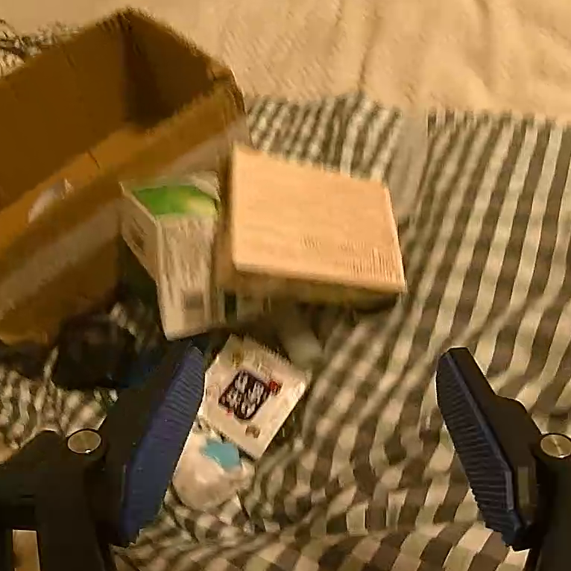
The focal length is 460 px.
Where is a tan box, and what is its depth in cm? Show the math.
Location: (307, 232)
Endpoints: (307, 301), (325, 169)
Apparent size = sqrt((325 - 307)**2 + (301 - 169)**2) = 133 px
True size ~ 7.6 cm
Distance from the camera = focal length * true size / apparent size = 460 * 7.6 / 133 = 26.3 cm
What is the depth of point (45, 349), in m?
0.33
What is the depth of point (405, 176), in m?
0.35
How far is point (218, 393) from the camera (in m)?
0.28
